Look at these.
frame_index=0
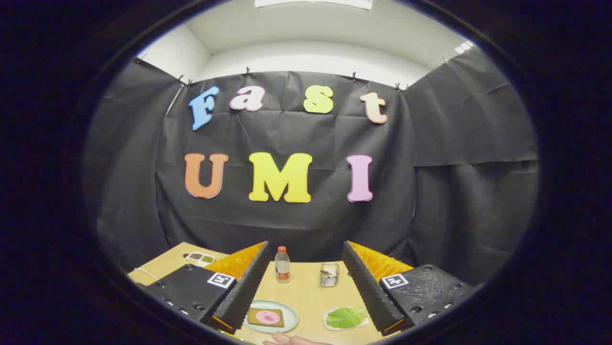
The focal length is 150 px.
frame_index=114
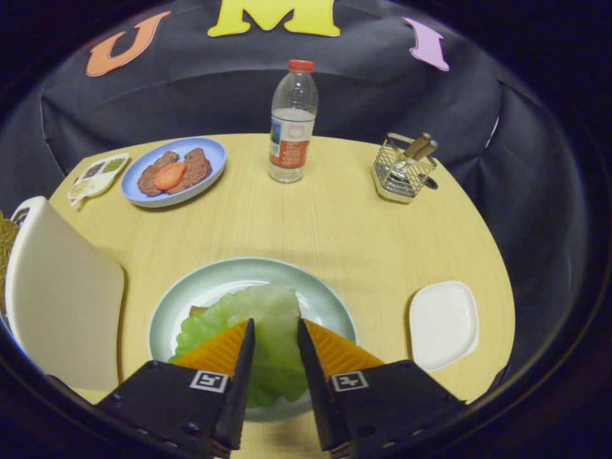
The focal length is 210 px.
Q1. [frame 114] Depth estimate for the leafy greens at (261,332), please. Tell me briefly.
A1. 0.141 metres.

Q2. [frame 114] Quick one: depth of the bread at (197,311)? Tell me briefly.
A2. About 0.164 metres.

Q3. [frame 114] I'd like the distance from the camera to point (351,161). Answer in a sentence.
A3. It's roughly 0.429 metres from the lens.

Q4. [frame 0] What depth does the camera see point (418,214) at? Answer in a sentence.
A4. That's 0.796 metres.

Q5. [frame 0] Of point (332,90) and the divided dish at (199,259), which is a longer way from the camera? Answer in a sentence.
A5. Point (332,90) is deeper.

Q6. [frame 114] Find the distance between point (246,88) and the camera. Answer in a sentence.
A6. I'd say 0.418 metres.

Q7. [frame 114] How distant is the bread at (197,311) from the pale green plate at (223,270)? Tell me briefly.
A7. About 0.057 metres apart.

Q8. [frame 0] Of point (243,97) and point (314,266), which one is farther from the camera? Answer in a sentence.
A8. Point (243,97) is deeper.

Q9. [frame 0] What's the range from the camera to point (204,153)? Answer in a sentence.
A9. I'd say 0.782 metres.

